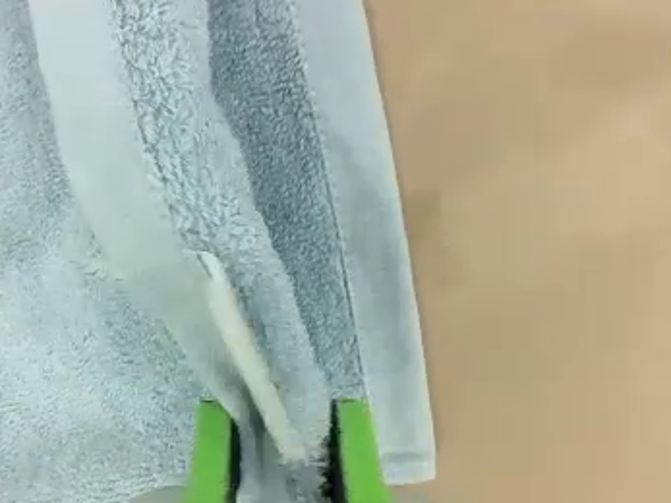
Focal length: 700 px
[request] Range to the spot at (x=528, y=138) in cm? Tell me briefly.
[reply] Somewhere near 18.3 centimetres.
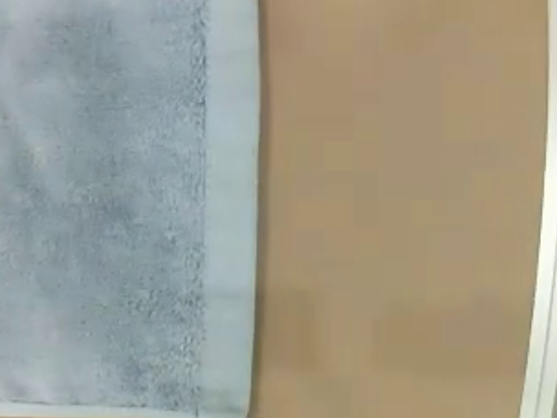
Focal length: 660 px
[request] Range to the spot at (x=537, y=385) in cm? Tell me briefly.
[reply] Somewhere near 38.6 centimetres.
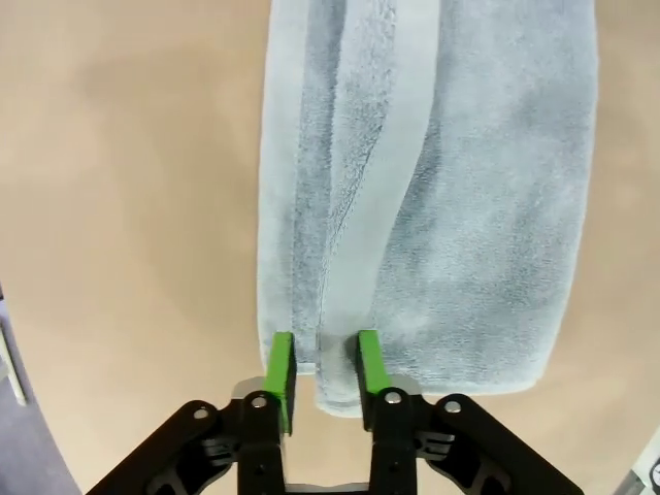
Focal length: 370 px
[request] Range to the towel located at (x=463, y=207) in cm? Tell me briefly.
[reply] Somewhere near 17.4 centimetres.
